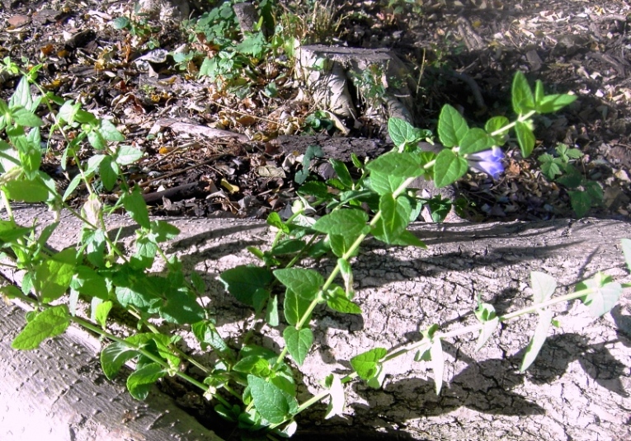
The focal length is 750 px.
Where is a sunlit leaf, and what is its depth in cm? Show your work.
Pixel: (537, 339)
Opposite edges: (523, 371), (549, 310)
Apparent size = sqrt((549 - 523)^2 + (371 - 310)^2) = 66 px
Real size ≈ 4.5 cm
Depth = focal length * real size / apparent size = 750 * 4.5 / 66 = 51.1 cm
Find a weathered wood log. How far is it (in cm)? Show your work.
Pixel: (354, 71)
Opposite edges: (296, 63), (410, 96)
Apparent size = sqrt((410 - 296)^2 + (96 - 63)^2) = 119 px
Real size ≈ 19.5 cm
Depth = focal length * real size / apparent size = 750 * 19.5 / 119 = 122.9 cm
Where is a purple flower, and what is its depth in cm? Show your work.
Pixel: (487, 161)
Opposite edges: (467, 159), (503, 165)
Apparent size = sqrt((503 - 467)^2 + (165 - 159)^2) = 36 px
Real size ≈ 2.4 cm
Depth = focal length * real size / apparent size = 750 * 2.4 / 36 = 50.0 cm
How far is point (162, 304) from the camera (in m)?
0.590
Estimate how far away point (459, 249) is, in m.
0.684
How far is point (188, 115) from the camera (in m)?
1.224
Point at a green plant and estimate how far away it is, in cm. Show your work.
Pixel: (572, 178)
Opposite edges: (548, 153), (592, 206)
Apparent size = sqrt((592 - 548)^2 + (206 - 153)^2) = 69 px
Real size ≈ 11.2 cm
Depth = focal length * real size / apparent size = 750 * 11.2 / 69 = 121.7 cm
